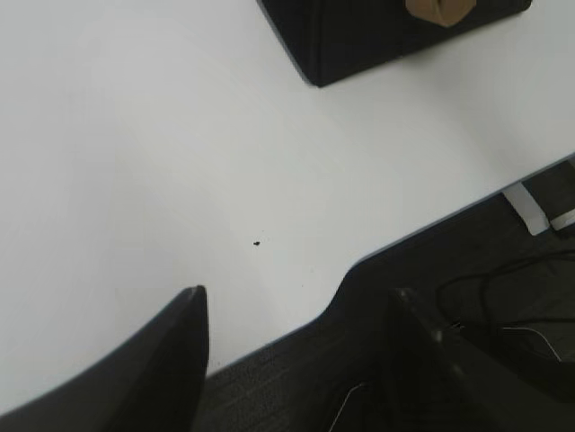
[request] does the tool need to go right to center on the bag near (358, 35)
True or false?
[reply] True.
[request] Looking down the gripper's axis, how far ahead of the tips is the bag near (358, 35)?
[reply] 294 millimetres.
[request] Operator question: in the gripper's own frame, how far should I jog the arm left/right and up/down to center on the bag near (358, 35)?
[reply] 55 millimetres to the right; 68 millimetres up.
